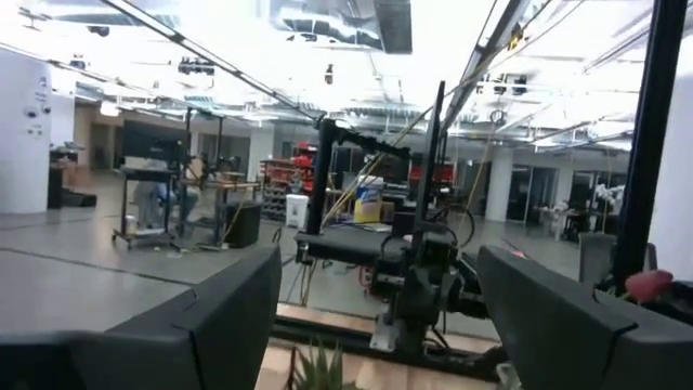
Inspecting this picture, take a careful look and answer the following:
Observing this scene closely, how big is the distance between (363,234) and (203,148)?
12.822 feet

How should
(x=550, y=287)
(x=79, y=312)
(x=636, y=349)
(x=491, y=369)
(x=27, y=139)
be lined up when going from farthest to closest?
1. (x=27, y=139)
2. (x=79, y=312)
3. (x=491, y=369)
4. (x=550, y=287)
5. (x=636, y=349)

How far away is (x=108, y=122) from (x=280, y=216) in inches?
104.18

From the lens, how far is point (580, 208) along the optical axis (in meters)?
4.29

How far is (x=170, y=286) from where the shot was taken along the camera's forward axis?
273.2cm

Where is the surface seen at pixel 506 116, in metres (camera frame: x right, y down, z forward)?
(1.902, -0.995, 4.240)

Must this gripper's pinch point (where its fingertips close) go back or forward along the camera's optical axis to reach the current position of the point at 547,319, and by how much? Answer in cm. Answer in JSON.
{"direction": "back", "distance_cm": 3.5}

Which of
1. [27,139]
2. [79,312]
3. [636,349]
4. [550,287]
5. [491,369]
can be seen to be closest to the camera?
[636,349]

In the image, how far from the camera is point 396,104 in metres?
4.49

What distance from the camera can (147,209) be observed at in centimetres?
383.0

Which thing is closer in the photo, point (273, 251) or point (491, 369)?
point (273, 251)

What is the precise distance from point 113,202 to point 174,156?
1.62m

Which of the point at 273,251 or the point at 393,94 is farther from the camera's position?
the point at 393,94

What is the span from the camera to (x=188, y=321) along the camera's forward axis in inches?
2.38

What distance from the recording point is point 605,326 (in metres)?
0.06

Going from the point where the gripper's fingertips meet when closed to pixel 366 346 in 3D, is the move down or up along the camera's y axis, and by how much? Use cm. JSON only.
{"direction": "down", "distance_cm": 29.5}

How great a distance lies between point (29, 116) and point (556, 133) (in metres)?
6.29

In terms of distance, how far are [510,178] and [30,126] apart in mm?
5801

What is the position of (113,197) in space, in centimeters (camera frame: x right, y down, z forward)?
(-317.7, -0.9, 466.9)

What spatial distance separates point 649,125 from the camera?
561 millimetres

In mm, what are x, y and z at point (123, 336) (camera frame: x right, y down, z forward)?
(-29, 18, 45)

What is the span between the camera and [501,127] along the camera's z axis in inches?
168.47

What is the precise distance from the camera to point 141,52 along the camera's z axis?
441.5 centimetres

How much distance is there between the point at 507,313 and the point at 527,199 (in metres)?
4.76

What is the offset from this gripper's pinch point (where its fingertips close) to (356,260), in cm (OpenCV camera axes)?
(1.2, 17.6, 99.3)

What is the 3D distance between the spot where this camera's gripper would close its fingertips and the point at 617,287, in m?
0.69

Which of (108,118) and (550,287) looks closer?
(550,287)
